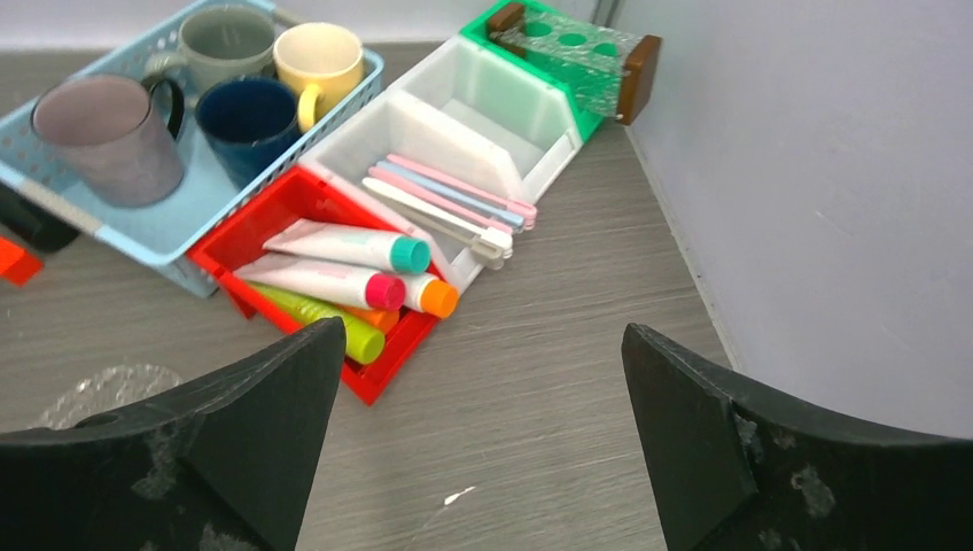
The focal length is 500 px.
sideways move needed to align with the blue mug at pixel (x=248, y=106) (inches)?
9.0 to the left
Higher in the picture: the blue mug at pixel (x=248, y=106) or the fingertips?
the blue mug at pixel (x=248, y=106)
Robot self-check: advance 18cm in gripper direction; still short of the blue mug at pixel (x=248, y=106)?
yes
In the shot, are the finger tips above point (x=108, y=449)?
yes
